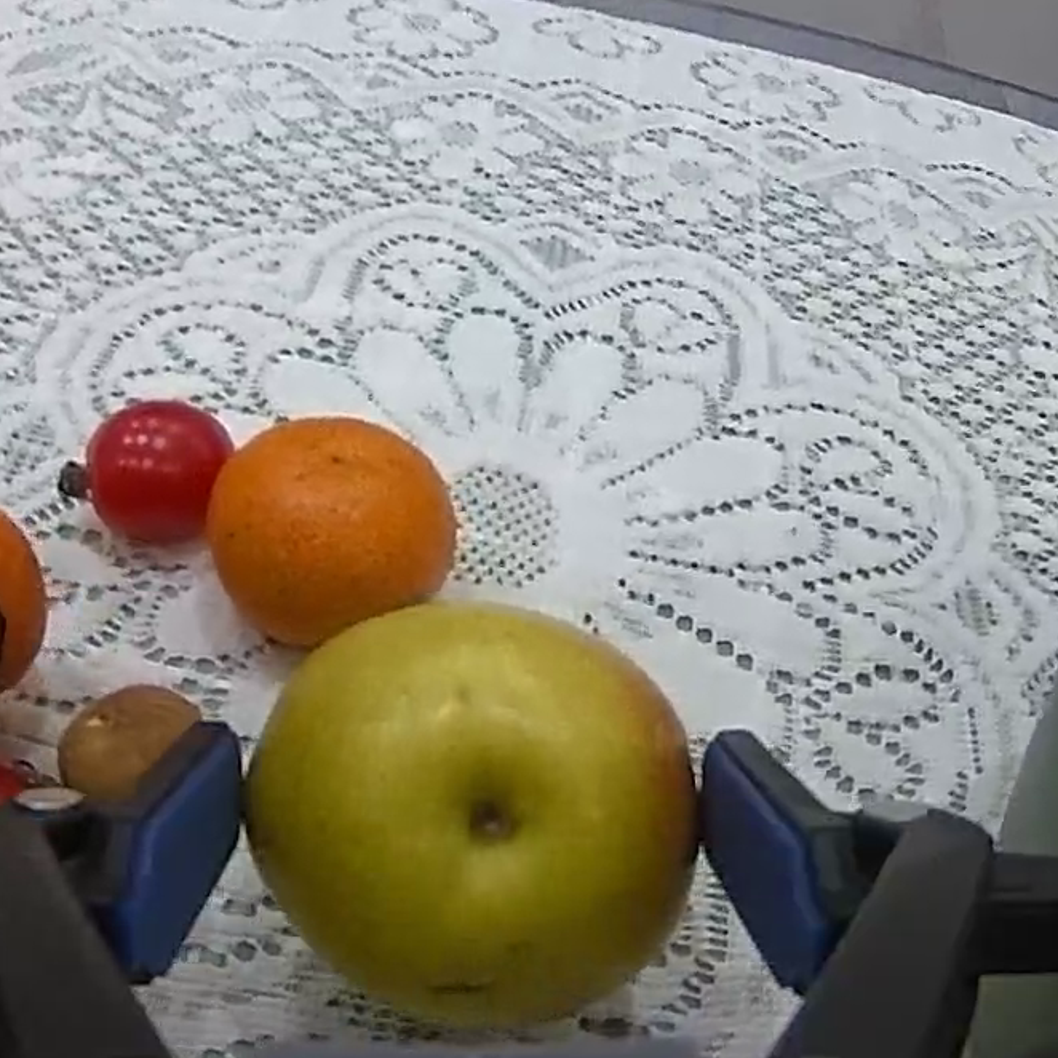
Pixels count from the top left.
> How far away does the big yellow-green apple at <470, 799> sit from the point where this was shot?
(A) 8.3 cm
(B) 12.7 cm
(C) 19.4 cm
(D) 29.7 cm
B
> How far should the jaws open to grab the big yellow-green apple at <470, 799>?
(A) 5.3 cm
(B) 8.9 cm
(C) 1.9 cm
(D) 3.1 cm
A
